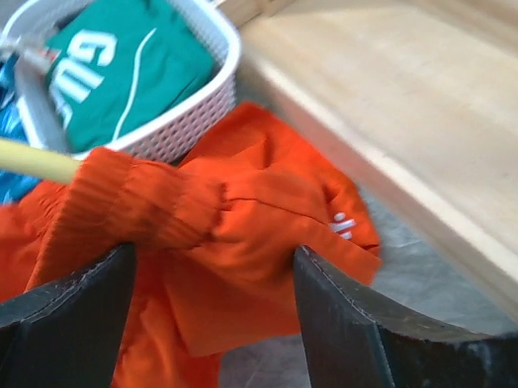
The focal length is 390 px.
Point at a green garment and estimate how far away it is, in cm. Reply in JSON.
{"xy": [130, 61], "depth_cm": 46.3}
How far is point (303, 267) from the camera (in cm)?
12.5
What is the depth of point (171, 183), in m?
0.13
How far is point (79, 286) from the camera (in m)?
0.10
